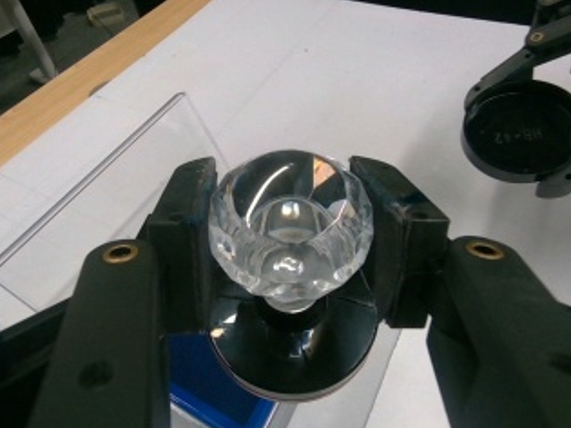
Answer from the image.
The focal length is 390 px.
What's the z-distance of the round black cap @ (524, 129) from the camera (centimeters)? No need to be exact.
20 cm.
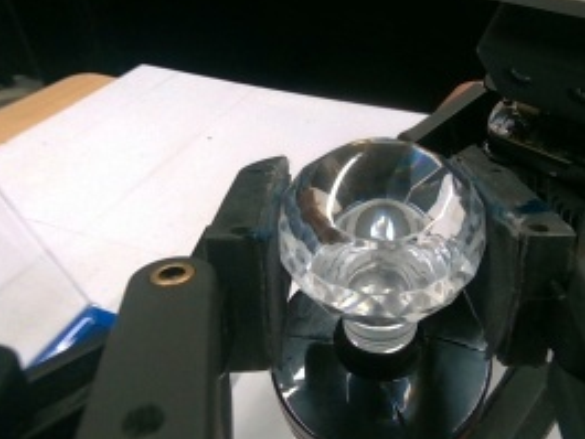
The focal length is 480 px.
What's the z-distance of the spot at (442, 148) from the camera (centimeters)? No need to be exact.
17 cm.
